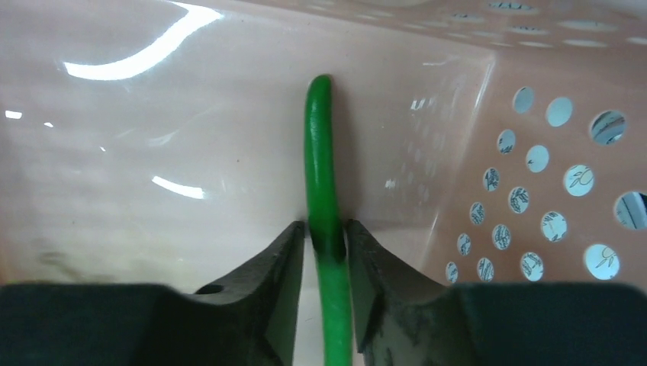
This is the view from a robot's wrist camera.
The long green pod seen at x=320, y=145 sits 12.4 cm from the camera.
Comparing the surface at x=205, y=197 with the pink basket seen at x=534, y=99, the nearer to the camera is the pink basket seen at x=534, y=99.
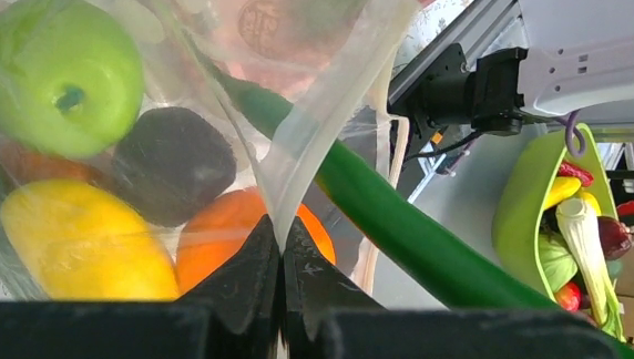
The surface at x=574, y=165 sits 81.3 cm from the camera.
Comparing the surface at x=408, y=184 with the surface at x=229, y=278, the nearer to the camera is the surface at x=229, y=278.
